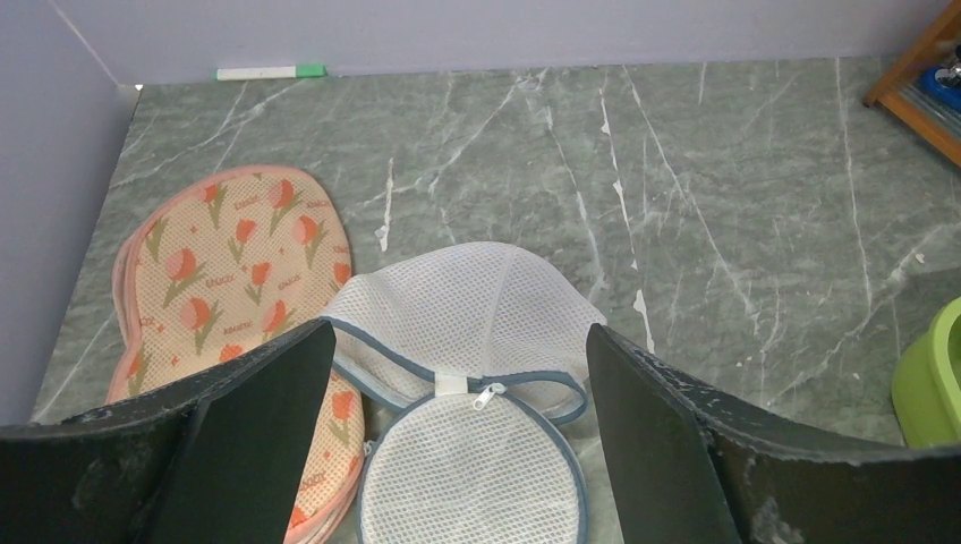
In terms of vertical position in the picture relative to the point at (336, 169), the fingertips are further down.
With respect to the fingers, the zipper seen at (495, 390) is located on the right.
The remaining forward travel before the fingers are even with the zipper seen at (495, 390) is 7.6 centimeters.
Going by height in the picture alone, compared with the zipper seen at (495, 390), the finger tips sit higher.
